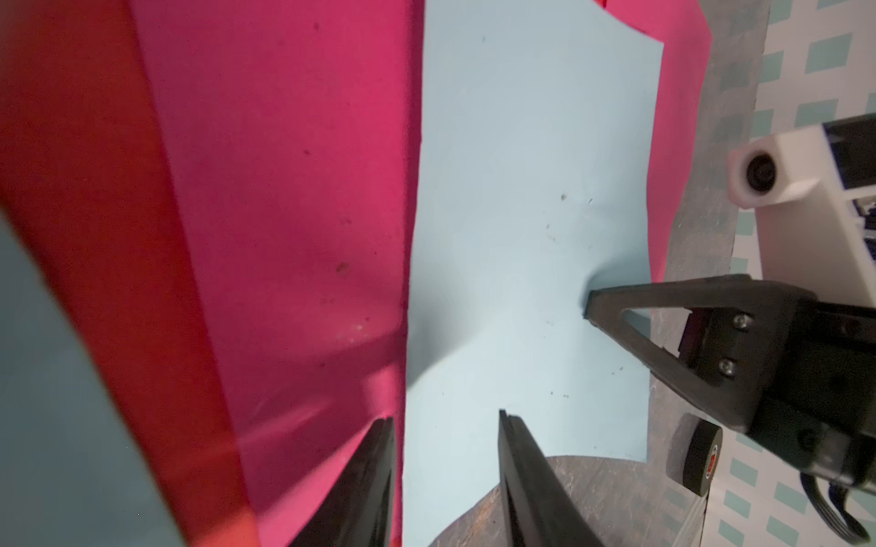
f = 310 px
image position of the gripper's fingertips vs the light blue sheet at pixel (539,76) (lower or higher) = lower
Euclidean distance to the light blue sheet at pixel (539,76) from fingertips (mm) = 125
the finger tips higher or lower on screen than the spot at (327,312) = lower
